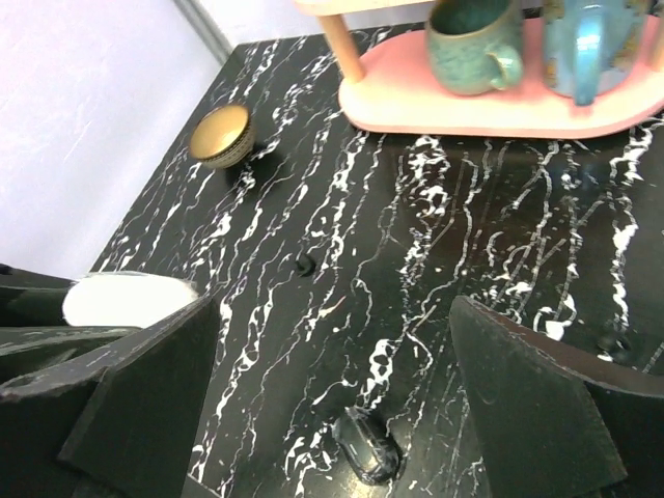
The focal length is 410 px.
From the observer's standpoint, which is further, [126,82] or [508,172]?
[126,82]

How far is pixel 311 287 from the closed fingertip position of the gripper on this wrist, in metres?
0.330

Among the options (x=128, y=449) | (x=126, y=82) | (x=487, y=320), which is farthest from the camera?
(x=126, y=82)

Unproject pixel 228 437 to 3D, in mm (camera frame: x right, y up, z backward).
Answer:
(-114, -195, -429)

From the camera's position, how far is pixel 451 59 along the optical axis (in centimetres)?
43.4

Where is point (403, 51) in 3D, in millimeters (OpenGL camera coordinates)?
(95, 286, -571)

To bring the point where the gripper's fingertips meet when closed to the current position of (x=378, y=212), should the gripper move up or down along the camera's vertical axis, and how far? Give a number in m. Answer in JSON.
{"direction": "up", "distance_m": 0.069}

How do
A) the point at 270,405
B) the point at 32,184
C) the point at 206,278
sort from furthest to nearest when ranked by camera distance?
the point at 32,184 → the point at 206,278 → the point at 270,405

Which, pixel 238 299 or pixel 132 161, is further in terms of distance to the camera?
pixel 132 161

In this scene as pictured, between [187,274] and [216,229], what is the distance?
76mm

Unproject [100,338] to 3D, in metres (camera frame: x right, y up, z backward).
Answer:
(-0.121, -0.044, -0.206)

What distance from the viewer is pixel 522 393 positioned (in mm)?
91

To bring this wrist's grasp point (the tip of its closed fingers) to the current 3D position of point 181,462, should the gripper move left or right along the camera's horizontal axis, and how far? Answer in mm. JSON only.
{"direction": "left", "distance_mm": 42}

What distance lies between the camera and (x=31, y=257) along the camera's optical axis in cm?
63.7

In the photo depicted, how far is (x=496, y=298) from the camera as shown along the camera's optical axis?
0.387 metres

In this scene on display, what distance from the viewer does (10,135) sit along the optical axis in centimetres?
58.7

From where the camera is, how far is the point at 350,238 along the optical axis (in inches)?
19.32

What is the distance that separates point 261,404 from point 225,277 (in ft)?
0.596

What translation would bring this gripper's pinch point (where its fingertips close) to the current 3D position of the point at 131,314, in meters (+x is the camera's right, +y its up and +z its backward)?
(-0.104, -0.012, -0.060)

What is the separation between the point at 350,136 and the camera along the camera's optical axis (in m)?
0.576

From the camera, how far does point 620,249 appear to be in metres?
0.363

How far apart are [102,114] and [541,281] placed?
2.351 feet

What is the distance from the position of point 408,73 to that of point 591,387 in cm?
54.9

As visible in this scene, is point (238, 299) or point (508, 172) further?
point (238, 299)

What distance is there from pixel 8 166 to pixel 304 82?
468 mm

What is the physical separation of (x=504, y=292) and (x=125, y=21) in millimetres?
745

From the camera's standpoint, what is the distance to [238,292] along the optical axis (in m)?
0.521
